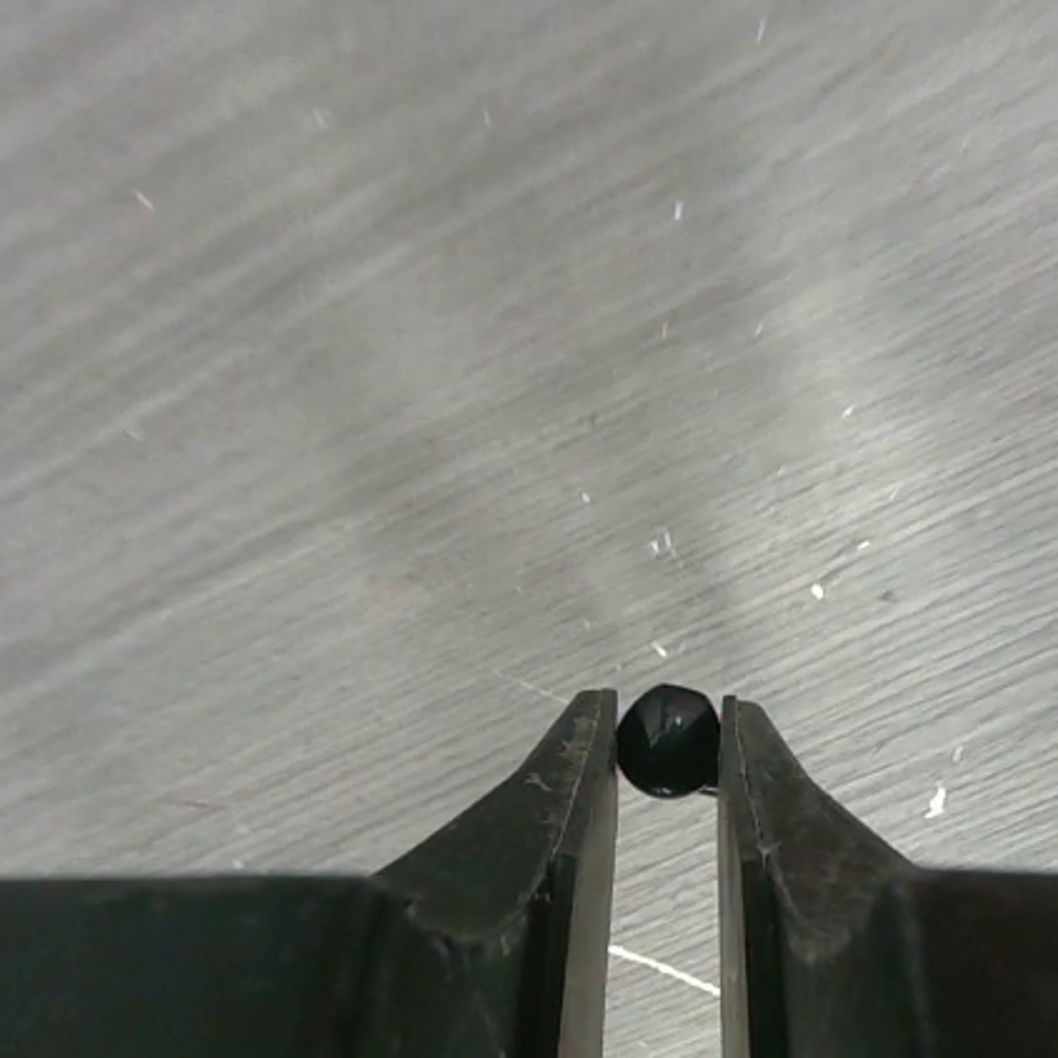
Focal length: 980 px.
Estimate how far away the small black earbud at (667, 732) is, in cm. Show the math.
Actual span ~ 1.6 cm
Edge pixels: (667, 684), (667, 796)
Apparent span = 796 - 684 = 112 px
Distance from the camera = focal length * actual span / apparent span = 980 * 1.6 / 112 = 14.0 cm
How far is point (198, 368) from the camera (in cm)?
18.4
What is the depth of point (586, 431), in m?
0.19
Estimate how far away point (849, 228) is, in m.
0.18
